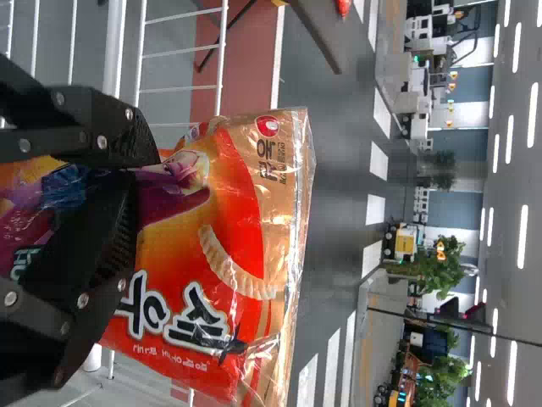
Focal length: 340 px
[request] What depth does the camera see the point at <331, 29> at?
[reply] 1.25m
